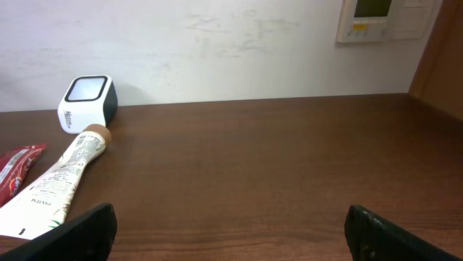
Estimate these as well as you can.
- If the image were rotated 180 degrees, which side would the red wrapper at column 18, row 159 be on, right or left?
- right
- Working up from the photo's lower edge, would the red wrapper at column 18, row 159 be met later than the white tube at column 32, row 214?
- yes
